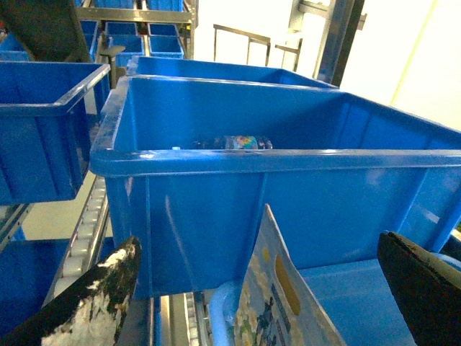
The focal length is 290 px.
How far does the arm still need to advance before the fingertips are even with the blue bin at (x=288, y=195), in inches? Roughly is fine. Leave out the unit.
6
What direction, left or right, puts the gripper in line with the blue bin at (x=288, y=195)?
right
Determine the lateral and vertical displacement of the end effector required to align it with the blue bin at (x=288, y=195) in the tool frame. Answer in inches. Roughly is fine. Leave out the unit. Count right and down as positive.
(2, 3)
